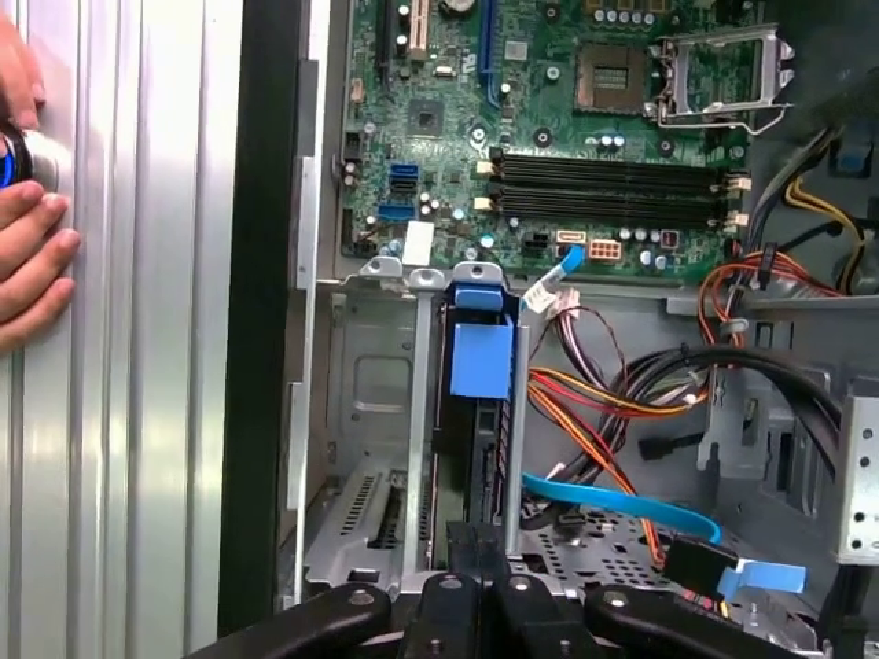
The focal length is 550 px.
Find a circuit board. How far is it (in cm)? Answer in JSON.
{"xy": [556, 92], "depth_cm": 32.9}
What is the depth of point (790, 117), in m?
0.307
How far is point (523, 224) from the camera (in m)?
0.332
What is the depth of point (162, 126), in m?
0.349
